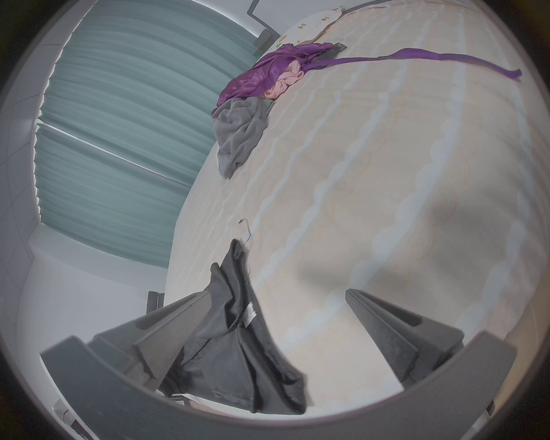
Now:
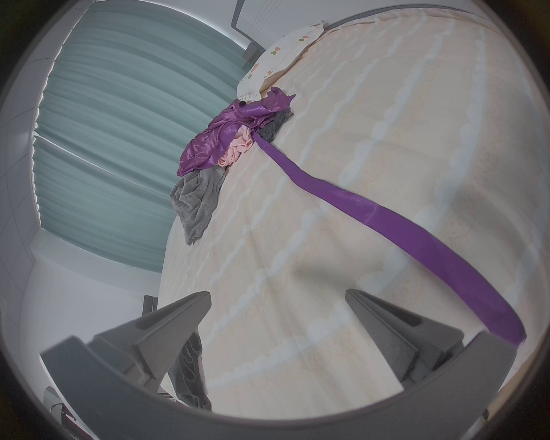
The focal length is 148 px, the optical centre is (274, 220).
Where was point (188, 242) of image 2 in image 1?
[226, 171]
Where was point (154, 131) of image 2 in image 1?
[165, 112]
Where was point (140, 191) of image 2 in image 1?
[147, 176]
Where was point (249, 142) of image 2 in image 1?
[299, 74]
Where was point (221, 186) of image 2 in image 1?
[270, 113]
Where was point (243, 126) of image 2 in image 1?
[294, 61]
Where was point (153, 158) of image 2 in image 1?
[163, 140]
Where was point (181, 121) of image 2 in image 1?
[194, 102]
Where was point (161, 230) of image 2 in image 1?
[167, 220]
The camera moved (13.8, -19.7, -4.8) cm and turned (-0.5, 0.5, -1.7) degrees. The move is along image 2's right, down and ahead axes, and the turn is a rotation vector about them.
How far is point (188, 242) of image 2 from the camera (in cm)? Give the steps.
In image 1: (226, 171)
Lens distortion: too large to triangulate
Depth by eye ~ 39.5 cm
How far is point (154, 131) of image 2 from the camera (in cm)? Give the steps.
In image 1: (165, 112)
Lens distortion: too large to triangulate
Depth by eye ~ 100.8 cm
